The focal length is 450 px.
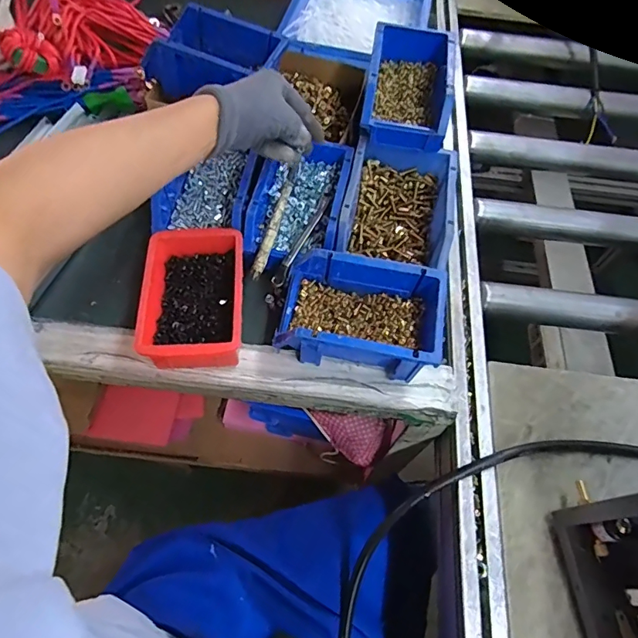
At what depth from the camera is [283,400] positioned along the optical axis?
0.482 m

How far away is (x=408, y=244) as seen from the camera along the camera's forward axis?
54.5cm

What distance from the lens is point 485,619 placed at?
40.7 cm

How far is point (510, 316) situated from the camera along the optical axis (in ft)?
1.969

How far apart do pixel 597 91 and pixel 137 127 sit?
834 mm

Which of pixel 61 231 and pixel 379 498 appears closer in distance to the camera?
pixel 61 231

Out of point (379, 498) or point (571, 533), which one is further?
point (379, 498)

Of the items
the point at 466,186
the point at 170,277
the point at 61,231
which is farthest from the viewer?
the point at 466,186

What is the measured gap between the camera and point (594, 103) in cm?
80.8

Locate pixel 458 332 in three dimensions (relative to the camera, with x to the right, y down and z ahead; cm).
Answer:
(16.8, 1.6, 54.4)

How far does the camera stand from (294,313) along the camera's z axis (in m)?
0.476

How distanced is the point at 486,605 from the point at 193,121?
0.495 meters

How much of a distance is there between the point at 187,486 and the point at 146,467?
0.388ft

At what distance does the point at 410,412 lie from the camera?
46.7cm

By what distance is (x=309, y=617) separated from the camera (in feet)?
1.587

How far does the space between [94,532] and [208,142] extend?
1033 mm

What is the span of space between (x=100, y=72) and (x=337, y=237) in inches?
17.23

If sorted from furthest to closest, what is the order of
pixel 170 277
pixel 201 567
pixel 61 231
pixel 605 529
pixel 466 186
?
1. pixel 466 186
2. pixel 170 277
3. pixel 201 567
4. pixel 605 529
5. pixel 61 231

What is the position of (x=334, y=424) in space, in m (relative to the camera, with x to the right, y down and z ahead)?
(0.021, 0.144, 0.617)

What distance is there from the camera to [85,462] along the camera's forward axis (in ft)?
3.654

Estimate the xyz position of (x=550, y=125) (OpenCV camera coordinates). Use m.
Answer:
(0.568, -0.475, 1.112)

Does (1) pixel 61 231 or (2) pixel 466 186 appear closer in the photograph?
(1) pixel 61 231

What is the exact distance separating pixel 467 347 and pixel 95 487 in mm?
1000
